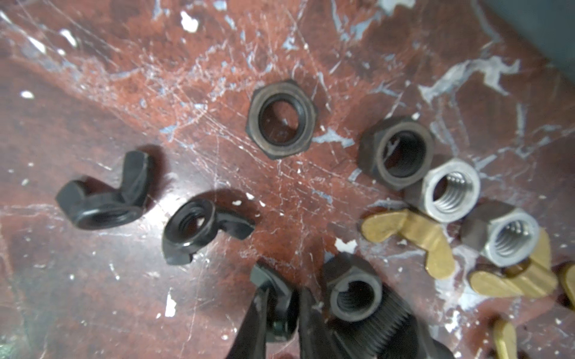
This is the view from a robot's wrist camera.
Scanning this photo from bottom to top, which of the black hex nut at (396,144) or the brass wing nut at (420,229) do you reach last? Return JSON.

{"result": "the black hex nut"}

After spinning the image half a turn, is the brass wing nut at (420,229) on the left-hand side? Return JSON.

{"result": "yes"}

